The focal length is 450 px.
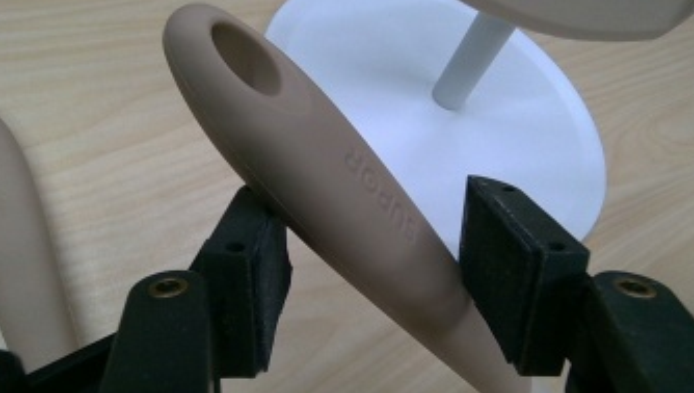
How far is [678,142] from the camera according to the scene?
32.8 cm

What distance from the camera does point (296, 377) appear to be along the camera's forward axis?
0.540ft

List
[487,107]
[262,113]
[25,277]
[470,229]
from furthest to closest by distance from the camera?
1. [487,107]
2. [25,277]
3. [470,229]
4. [262,113]

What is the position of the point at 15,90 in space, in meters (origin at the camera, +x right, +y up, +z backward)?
(-0.140, 0.045, -0.191)

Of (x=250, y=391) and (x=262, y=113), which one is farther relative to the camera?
(x=250, y=391)

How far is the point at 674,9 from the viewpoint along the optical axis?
165 mm

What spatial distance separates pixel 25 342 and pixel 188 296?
9.7 cm

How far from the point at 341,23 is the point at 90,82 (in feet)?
0.441

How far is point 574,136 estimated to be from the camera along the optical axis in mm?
275

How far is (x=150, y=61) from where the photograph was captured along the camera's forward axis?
22.1 centimetres

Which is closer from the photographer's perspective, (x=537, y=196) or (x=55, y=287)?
(x=55, y=287)

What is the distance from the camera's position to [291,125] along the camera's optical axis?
0.081 m

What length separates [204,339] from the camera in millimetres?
61

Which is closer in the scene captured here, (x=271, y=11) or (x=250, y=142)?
(x=250, y=142)

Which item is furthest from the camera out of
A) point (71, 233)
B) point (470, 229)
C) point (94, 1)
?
point (94, 1)

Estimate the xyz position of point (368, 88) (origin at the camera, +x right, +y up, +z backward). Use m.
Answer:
(0.012, 0.057, -0.241)

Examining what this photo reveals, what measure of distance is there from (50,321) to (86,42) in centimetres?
14.0

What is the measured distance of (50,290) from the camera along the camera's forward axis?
14.1 cm

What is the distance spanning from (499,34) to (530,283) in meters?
0.166

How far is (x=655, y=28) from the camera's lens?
16.8 cm

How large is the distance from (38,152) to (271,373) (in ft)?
0.418

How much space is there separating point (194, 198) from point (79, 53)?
0.092 meters

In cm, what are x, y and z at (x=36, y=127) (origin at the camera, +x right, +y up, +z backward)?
(-12.8, 2.8, -18.5)
